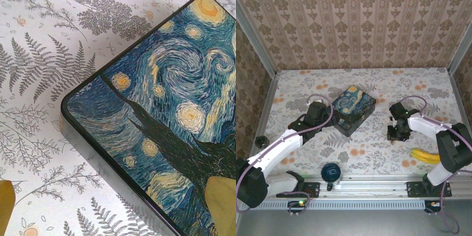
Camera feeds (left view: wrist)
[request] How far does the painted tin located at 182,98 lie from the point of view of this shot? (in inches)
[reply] 7.4 in
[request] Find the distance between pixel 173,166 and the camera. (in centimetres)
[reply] 16.5 cm
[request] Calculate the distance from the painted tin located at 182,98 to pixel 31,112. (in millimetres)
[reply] 172 mm
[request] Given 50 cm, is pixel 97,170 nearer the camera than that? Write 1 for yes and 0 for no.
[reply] 1
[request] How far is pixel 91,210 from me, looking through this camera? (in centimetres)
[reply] 21.4 cm
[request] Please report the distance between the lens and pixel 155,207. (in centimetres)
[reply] 15.1 cm
